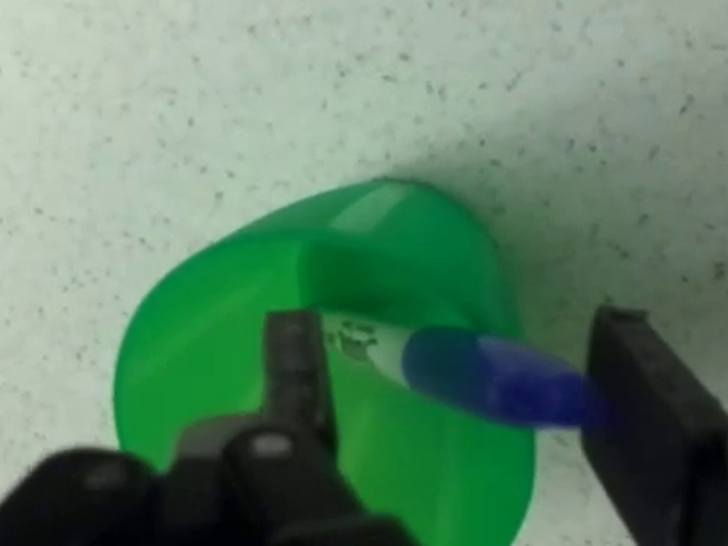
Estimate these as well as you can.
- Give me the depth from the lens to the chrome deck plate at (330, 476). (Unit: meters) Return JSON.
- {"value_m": null}
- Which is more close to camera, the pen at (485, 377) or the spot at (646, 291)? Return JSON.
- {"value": "pen at (485, 377)"}
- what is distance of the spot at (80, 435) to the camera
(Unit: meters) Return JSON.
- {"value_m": 0.314}
